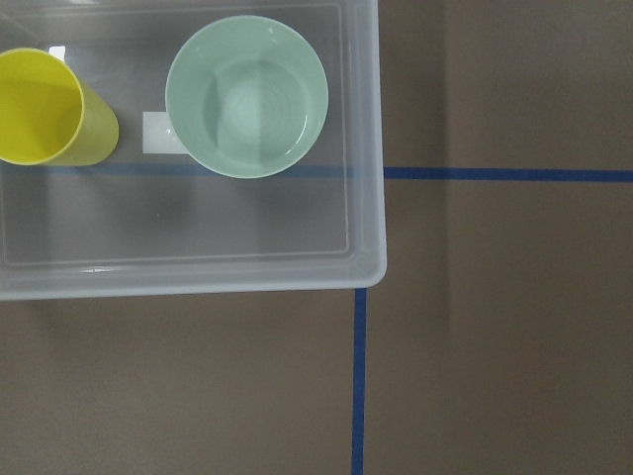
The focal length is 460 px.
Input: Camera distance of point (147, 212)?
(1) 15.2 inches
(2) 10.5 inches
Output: 1
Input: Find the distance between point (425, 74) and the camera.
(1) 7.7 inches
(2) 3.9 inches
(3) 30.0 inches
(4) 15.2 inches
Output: 4
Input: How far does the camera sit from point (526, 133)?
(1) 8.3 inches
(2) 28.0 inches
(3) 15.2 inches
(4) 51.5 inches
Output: 3
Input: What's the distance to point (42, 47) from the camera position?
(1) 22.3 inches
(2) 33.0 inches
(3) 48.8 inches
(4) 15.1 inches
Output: 4
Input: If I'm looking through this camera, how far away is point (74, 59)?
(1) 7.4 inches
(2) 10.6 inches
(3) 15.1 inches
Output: 3
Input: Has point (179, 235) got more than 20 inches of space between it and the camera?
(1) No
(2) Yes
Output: 1
